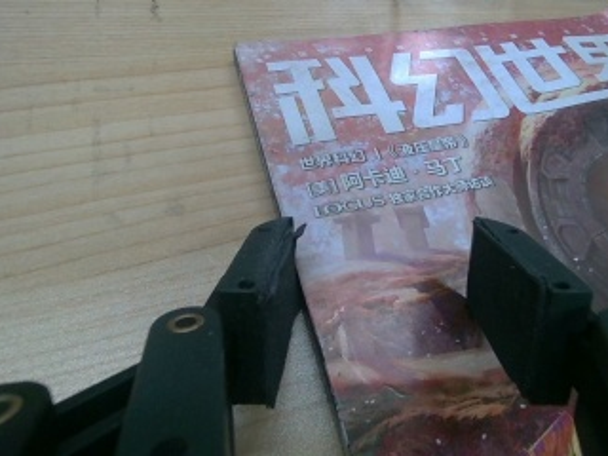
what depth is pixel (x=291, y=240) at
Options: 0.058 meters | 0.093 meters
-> 0.093 meters
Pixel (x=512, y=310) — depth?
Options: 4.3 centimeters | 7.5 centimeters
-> 7.5 centimeters
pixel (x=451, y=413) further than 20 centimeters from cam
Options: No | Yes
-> No
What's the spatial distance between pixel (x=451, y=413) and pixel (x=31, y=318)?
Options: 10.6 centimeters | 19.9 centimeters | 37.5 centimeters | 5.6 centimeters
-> 10.6 centimeters
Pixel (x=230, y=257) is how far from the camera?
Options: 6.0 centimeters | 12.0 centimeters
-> 12.0 centimeters
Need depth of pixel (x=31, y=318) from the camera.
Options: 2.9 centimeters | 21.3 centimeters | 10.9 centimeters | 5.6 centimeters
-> 10.9 centimeters
